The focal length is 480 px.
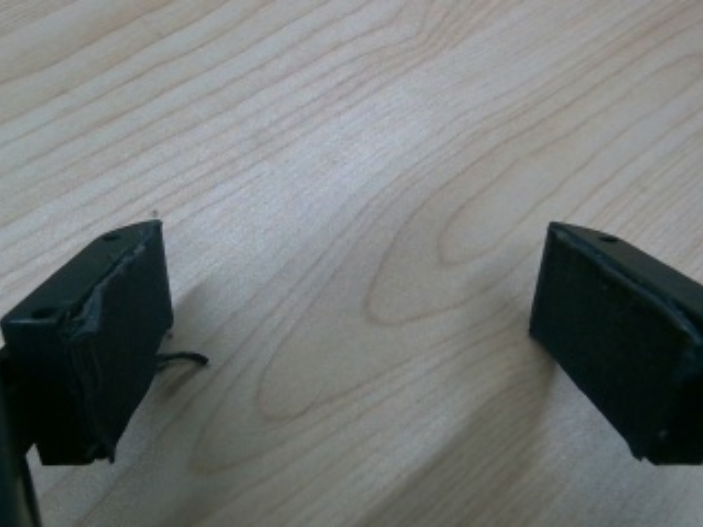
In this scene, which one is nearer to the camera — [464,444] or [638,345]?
[638,345]

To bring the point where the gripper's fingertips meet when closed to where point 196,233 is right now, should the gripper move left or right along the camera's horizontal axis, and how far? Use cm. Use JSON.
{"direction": "left", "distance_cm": 3.7}

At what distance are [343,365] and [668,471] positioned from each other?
0.06 metres

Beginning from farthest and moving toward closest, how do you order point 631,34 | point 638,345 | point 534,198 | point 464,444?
1. point 631,34
2. point 534,198
3. point 464,444
4. point 638,345

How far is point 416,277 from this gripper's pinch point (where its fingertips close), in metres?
0.01

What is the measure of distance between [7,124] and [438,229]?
4.38 inches

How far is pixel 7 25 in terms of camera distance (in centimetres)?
12.9

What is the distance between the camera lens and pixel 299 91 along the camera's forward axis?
126 mm

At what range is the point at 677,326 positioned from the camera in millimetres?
64

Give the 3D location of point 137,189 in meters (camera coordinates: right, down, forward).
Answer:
(-0.051, -0.017, 0.109)

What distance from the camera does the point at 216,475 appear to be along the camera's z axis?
8.6 centimetres

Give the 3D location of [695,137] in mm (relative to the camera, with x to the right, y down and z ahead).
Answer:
(88, -33, 128)

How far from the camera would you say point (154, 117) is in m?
0.12

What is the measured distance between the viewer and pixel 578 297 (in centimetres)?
8.2

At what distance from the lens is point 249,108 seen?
122 millimetres

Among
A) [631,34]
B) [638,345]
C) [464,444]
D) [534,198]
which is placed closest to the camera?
[638,345]

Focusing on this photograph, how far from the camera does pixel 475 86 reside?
0.429ft

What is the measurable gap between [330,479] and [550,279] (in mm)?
54

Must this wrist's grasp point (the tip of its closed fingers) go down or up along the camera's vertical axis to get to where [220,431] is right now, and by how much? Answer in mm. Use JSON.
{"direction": "down", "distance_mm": 25}

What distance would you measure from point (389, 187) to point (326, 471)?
64mm

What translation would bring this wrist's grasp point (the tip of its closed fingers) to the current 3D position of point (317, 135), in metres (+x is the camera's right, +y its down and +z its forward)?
(-0.011, -0.039, 0.007)

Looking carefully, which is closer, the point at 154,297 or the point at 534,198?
the point at 154,297

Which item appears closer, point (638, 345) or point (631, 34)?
point (638, 345)

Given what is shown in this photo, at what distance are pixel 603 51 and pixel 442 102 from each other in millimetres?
52

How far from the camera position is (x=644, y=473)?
9.2 cm

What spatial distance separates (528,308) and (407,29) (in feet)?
0.29

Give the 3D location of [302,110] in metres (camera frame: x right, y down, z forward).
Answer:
(-0.013, -0.040, 0.123)
